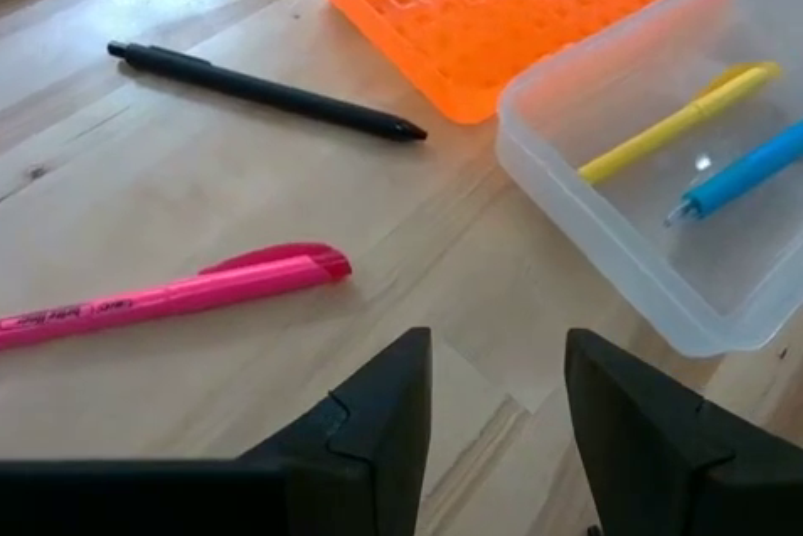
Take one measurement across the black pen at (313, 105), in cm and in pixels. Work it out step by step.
Real size ~ 14.5 cm
Opposite edges: (108, 46), (425, 137)
Size in pixels = sqrt((425 - 108)**2 + (137 - 46)**2) = 330 px
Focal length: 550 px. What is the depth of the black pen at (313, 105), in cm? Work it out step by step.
Distance from the camera = focal length * real size / size in pixels = 550 * 14.5 / 330 = 24.2 cm
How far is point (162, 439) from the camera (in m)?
0.173
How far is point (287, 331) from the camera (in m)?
0.195
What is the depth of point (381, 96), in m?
0.252
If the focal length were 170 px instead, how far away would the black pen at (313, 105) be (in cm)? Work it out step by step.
Distance from the camera = focal length * real size / size in pixels = 170 * 14.5 / 330 = 7.5 cm
